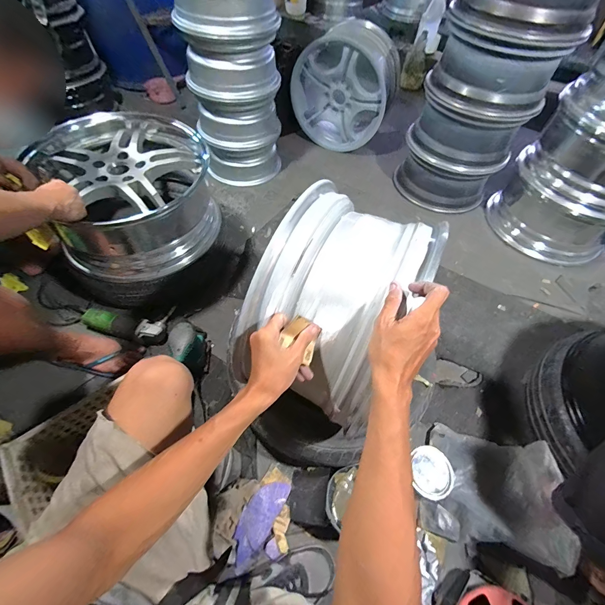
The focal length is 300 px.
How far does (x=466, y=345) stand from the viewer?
3.244 ft

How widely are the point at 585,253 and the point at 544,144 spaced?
45.7 centimetres

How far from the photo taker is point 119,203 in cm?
100.5

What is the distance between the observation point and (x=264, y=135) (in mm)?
1310

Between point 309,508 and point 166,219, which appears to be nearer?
point 309,508

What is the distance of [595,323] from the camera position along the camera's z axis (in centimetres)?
101.9

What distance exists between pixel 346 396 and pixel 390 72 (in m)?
1.50

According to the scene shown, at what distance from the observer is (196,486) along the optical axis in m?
0.37

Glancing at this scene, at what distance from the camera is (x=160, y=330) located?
2.997ft

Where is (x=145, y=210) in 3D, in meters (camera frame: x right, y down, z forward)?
(-0.383, -0.224, 0.736)

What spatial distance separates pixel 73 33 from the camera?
1400 mm

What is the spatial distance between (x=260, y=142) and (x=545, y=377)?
1.34 metres

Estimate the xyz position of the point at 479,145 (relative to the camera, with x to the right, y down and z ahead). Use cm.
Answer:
(68.5, -60.7, 116.5)

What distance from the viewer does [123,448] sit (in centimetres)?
40.4

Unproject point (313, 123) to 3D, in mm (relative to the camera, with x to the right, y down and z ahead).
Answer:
(59, -918, 1542)

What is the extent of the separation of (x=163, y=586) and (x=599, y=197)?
153.3cm

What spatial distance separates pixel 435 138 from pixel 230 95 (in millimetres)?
821

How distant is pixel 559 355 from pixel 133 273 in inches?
48.05

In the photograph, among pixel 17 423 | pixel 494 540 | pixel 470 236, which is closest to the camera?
pixel 494 540

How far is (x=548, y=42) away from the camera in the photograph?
0.92 meters

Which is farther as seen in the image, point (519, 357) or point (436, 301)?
point (519, 357)

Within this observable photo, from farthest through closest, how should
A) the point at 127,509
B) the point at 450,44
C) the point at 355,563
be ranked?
the point at 450,44 → the point at 127,509 → the point at 355,563
